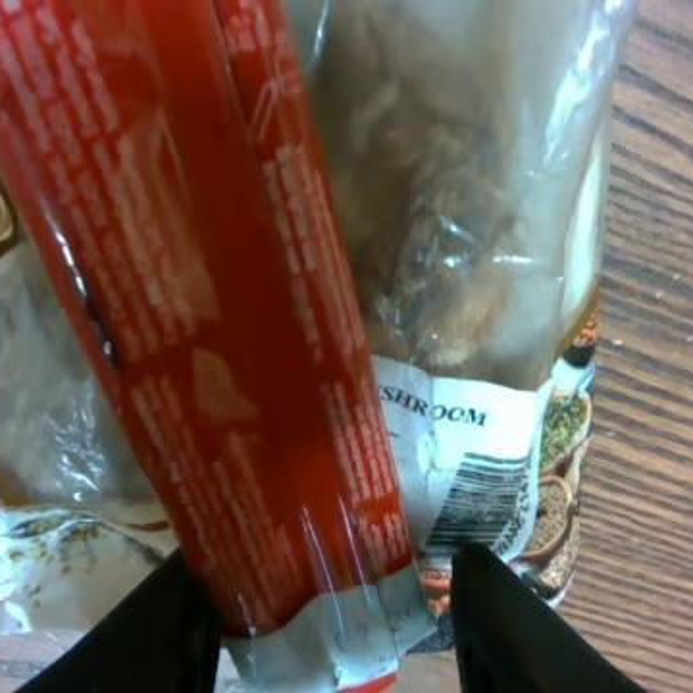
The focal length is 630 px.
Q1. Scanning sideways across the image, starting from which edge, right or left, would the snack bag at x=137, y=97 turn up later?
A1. right

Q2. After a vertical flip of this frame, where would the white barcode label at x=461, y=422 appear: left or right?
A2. right

